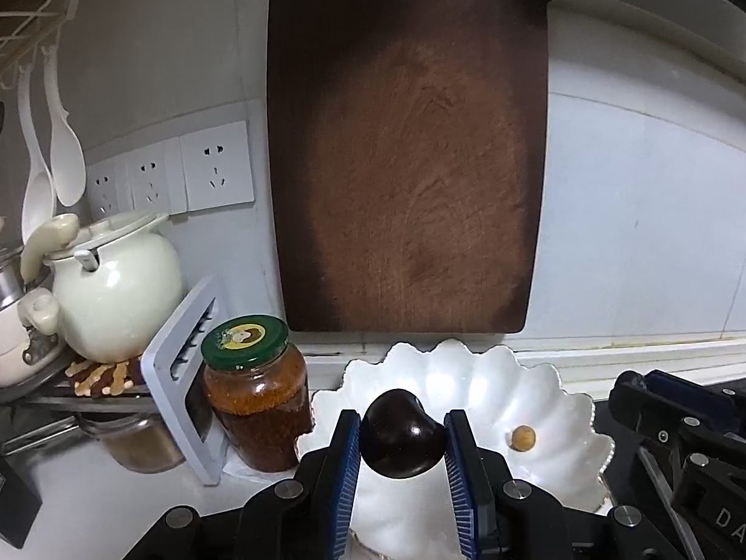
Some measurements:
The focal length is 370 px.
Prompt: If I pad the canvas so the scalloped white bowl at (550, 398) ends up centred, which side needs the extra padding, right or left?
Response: right

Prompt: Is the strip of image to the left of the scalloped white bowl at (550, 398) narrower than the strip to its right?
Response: no

